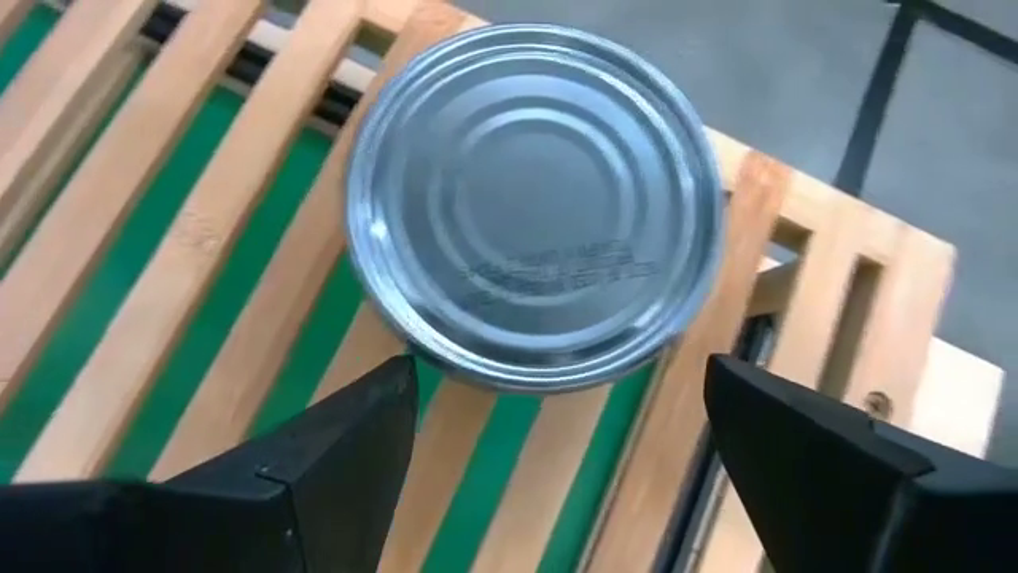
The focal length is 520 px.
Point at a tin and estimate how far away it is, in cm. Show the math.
Position in the image: (533, 201)
Edges: (345, 208), (722, 208)
Size in the image = 722 - 345 = 377 px
Real size: about 8.1 cm
Depth = focal length * real size / size in the image = 520 * 8.1 / 377 = 11.2 cm
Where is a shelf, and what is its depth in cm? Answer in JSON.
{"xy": [178, 245], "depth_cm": 13.2}
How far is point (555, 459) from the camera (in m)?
0.134
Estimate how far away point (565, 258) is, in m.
0.110
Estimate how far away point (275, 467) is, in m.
0.061
